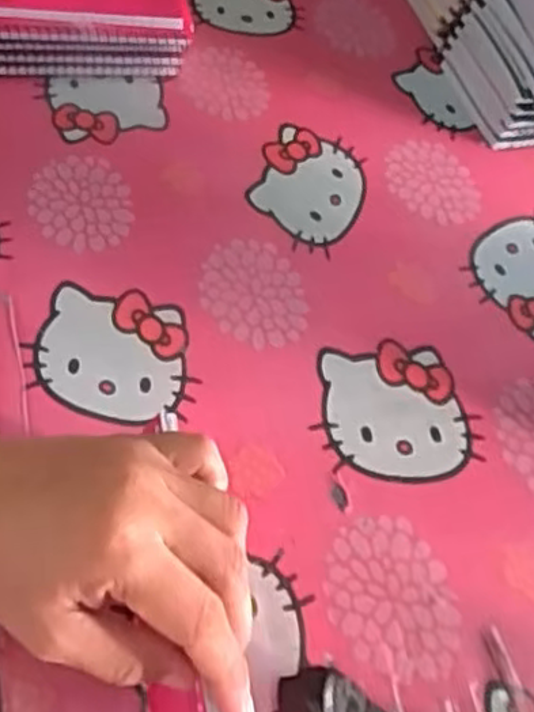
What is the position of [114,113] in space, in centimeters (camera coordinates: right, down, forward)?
(-9.7, -15.5, 48.6)

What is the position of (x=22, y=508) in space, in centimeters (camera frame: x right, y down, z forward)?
(-8.5, 5.1, 28.2)

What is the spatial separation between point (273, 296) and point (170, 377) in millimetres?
81

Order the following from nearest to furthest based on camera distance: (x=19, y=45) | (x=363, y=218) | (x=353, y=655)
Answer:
(x=353, y=655)
(x=19, y=45)
(x=363, y=218)

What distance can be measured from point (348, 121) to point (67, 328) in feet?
0.805

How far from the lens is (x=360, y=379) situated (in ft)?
1.517

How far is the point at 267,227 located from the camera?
19.13 inches

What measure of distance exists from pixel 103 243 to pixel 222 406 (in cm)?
11.4

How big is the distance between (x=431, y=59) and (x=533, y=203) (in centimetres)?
13.4

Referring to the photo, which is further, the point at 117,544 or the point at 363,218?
the point at 363,218

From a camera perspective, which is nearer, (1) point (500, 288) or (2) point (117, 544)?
(2) point (117, 544)

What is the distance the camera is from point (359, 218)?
19.98 inches

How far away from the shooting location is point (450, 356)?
0.485 meters

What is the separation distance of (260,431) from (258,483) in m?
0.025

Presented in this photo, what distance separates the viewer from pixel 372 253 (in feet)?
1.638

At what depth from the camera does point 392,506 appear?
43.9 cm

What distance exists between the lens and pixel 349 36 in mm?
575

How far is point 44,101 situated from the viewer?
47.8 centimetres

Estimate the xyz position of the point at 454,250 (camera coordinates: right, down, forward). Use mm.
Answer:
(115, -69, 518)

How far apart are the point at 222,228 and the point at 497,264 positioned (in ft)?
0.569

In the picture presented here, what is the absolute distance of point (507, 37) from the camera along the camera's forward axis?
1.741 feet

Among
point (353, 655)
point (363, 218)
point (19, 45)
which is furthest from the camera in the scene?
point (363, 218)

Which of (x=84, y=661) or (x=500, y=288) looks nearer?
(x=84, y=661)
